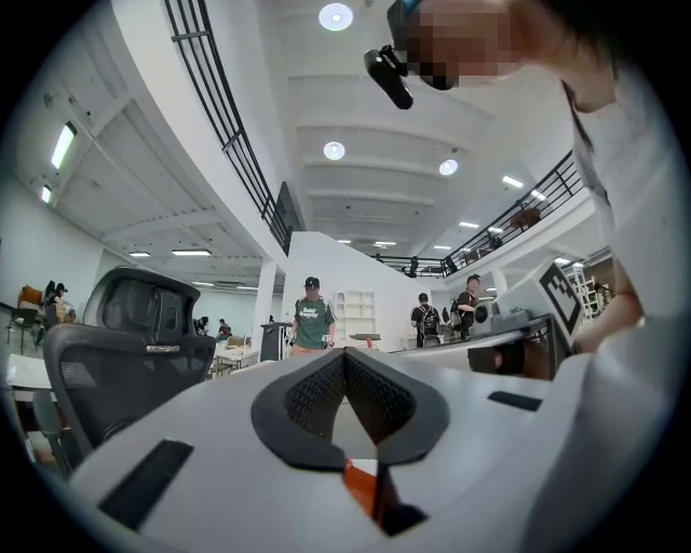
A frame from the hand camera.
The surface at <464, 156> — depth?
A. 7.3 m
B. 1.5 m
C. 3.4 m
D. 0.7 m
C
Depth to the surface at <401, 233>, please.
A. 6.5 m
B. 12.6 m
A
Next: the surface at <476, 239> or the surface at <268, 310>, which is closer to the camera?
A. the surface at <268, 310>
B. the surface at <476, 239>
A
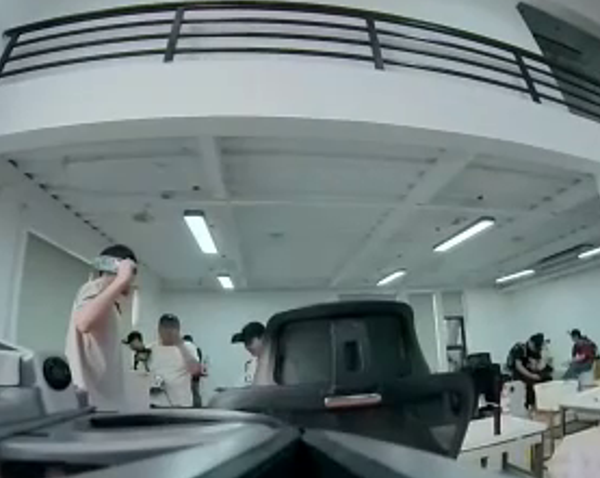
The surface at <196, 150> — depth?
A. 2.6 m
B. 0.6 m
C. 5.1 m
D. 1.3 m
A
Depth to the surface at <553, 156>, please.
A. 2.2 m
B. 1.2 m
A
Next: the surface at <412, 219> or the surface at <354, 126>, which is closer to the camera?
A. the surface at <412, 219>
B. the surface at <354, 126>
B
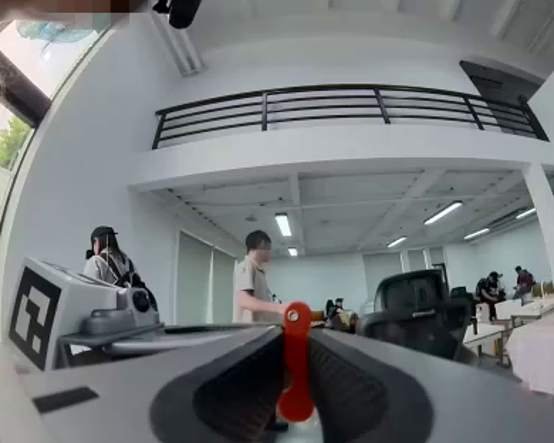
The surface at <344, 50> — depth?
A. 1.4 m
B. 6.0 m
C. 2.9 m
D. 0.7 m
C
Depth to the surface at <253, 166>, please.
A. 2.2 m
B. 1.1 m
A
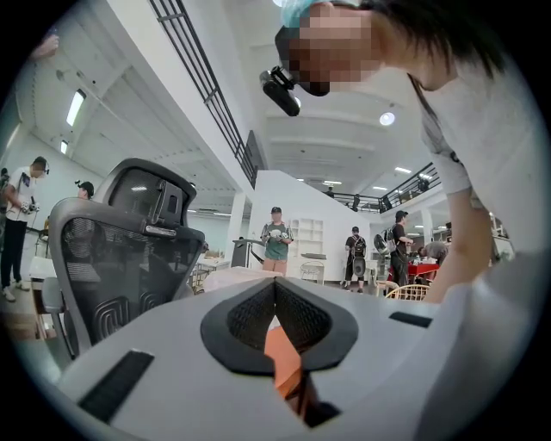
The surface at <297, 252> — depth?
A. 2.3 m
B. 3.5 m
B
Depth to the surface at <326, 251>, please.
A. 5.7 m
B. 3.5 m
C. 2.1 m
B
